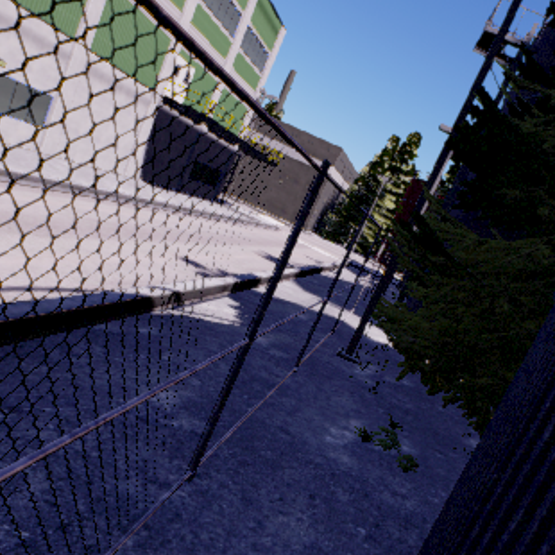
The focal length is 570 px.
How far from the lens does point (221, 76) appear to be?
226 centimetres

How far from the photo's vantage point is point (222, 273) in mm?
18020

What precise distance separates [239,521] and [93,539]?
1.38 meters

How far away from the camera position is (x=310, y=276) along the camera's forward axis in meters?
29.4

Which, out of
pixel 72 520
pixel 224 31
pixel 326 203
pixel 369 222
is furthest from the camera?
pixel 326 203

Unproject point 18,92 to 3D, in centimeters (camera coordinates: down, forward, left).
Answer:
(-744, 2510, 1053)

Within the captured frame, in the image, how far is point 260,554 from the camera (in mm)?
4609

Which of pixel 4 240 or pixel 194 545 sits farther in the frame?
pixel 4 240

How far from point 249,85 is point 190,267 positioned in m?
34.6

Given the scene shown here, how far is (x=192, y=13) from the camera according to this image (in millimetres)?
34668

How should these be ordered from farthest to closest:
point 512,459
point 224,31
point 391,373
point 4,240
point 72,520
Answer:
1. point 224,31
2. point 391,373
3. point 4,240
4. point 72,520
5. point 512,459

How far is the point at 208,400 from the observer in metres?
7.41

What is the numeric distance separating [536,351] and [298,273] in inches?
838

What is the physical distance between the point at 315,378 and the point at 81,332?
418 cm

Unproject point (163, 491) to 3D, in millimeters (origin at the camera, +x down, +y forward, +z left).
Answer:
(1909, 4958, 993)

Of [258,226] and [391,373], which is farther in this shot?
[258,226]

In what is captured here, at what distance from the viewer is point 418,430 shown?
391 inches

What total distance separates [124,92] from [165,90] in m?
4.28

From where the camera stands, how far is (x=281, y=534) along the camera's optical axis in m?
5.02

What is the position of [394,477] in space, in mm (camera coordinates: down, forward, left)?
(2711, 7411, -1596)

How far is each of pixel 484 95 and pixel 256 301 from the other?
848cm

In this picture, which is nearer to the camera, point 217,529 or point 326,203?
point 217,529

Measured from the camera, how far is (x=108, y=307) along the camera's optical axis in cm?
916
